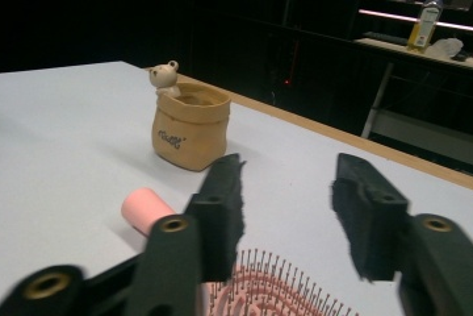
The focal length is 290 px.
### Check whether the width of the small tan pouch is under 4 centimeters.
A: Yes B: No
B

